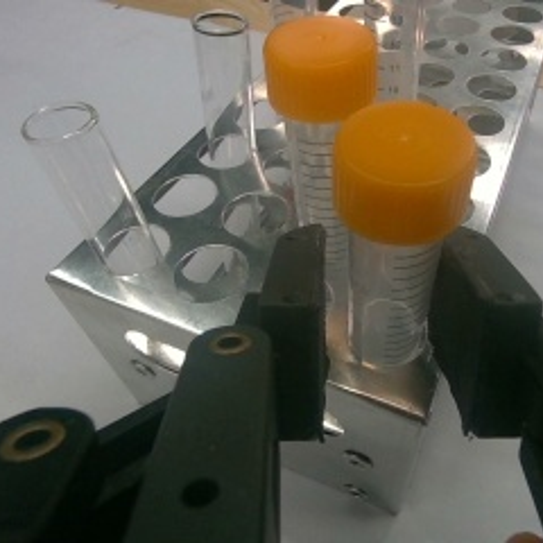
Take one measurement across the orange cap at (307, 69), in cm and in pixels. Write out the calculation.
True size ≈ 2.0 cm
Endpoints: (265, 69), (376, 69)
Apparent size = 376 - 265 = 111 px
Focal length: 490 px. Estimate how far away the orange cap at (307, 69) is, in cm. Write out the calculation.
Depth = focal length × true size / apparent size = 490 × 2.0 / 111 = 8.8 cm
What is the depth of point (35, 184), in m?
0.261
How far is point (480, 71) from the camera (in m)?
0.190
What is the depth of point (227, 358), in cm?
6.7
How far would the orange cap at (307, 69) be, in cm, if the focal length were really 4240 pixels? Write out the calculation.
Depth = focal length × true size / apparent size = 4240 × 2.0 / 111 = 76.4 cm
